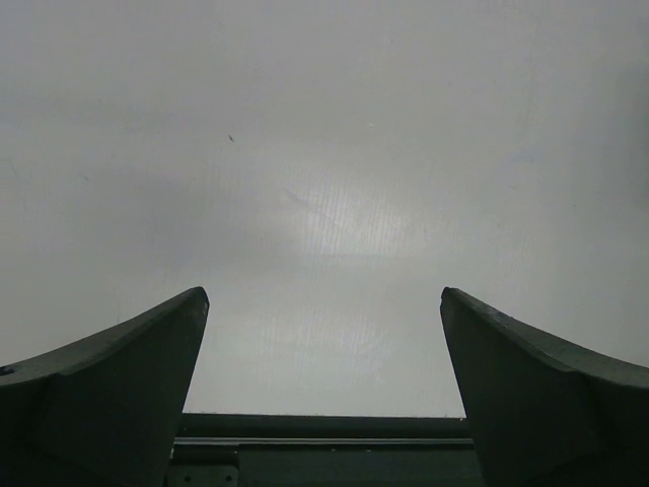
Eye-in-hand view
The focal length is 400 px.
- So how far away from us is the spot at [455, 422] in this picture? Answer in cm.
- That's 45.7 cm.
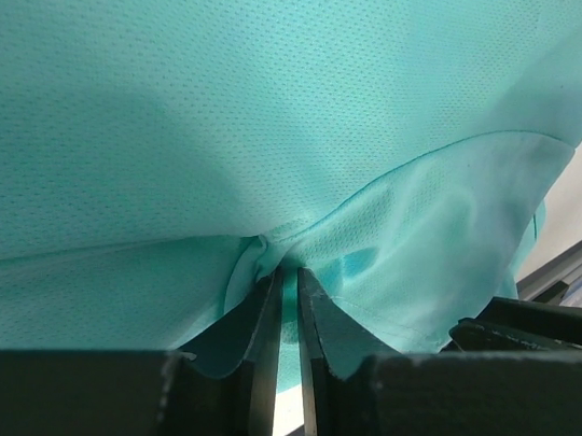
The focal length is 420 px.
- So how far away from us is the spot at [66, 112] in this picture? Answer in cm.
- That's 7.8 cm.
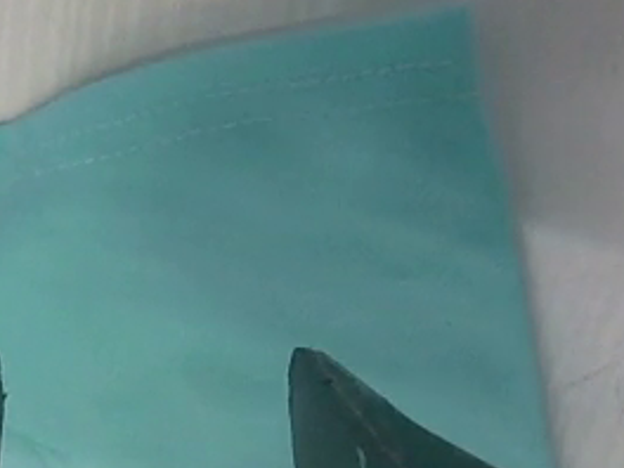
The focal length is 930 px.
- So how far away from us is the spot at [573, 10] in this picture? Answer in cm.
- That's 15.7 cm.
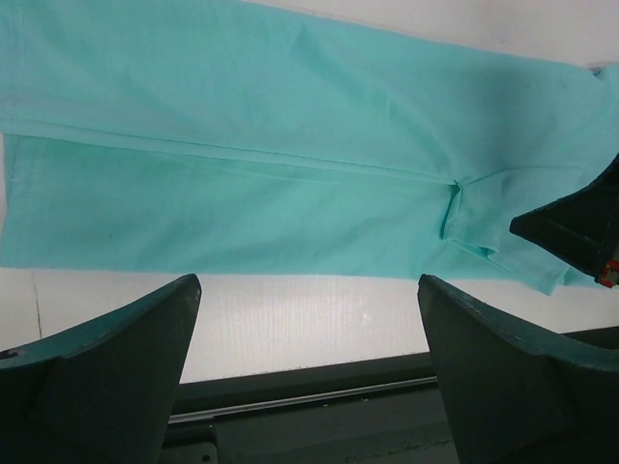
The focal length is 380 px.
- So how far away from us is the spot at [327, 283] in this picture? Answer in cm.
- That's 33.3 cm.
